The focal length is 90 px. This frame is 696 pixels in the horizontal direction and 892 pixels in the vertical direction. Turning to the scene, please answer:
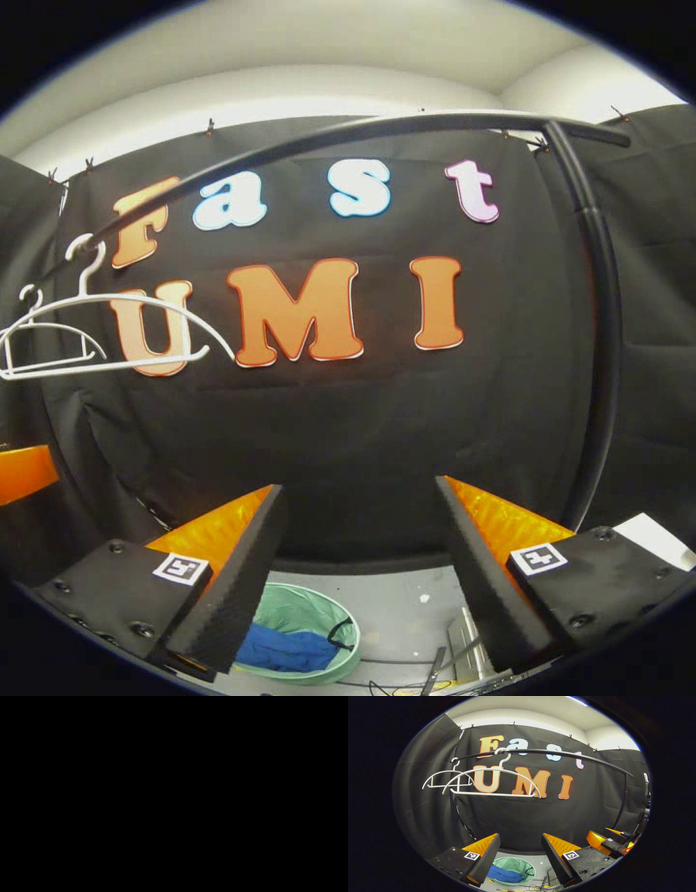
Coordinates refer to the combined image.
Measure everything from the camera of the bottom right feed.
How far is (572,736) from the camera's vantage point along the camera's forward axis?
676mm

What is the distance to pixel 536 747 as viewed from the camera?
696mm

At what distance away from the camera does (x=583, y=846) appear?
2.767 ft

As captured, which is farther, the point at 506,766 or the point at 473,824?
the point at 473,824

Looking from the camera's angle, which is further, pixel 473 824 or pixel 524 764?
pixel 473 824

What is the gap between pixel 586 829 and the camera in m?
0.804

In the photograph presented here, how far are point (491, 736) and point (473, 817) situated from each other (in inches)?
41.48

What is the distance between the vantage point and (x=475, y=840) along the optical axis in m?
1.025

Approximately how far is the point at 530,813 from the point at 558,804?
312 millimetres

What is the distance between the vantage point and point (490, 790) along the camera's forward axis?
0.811 meters

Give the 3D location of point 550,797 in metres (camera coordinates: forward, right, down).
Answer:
(0.828, 0.283, 0.028)

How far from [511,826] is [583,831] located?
0.938 m

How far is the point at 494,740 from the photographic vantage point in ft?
2.172

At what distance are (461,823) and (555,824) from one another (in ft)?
3.894

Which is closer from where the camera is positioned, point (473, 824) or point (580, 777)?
point (580, 777)

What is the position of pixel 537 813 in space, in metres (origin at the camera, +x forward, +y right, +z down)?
(0.893, 0.162, 0.223)

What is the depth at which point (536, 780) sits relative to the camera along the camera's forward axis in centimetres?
76.5
